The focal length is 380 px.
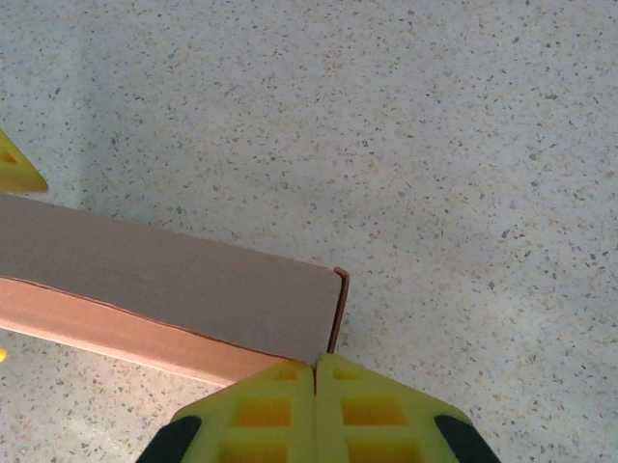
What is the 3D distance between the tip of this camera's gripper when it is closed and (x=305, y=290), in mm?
24

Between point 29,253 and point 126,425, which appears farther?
point 126,425

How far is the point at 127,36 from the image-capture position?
27.7 cm

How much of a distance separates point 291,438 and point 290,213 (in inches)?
7.02

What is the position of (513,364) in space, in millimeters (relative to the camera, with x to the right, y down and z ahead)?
(107, 68, 198)

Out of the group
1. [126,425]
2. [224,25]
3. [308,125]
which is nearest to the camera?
[126,425]

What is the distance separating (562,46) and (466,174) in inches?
4.43

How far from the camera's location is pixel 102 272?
113 mm

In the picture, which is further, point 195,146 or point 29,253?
point 195,146

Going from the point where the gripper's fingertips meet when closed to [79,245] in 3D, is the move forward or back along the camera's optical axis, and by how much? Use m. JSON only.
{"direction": "forward", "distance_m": 0.028}

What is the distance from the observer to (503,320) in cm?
20.4

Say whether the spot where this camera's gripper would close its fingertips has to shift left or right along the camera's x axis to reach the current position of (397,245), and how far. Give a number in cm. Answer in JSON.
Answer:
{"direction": "right", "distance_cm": 4.9}

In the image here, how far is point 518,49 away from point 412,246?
15.3cm

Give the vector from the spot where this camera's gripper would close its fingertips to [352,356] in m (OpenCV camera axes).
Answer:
(0.022, 0.032, 0.113)

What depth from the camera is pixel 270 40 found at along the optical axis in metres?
0.265

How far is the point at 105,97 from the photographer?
0.867 ft

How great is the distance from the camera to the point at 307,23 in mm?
266

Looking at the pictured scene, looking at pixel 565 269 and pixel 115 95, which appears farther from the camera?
pixel 115 95

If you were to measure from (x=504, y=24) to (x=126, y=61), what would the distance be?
0.871ft

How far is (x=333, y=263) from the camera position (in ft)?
0.722

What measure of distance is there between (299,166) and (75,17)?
217mm

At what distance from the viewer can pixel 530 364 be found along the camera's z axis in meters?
0.197

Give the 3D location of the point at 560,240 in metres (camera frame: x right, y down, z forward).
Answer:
(0.142, 0.003, 0.213)

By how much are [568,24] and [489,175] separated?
0.405 ft

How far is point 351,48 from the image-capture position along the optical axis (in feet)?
0.844

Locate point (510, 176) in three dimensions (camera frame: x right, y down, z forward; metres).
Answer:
(0.120, -0.036, 0.225)

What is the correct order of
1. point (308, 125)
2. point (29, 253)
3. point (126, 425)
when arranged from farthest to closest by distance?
point (308, 125) > point (126, 425) > point (29, 253)
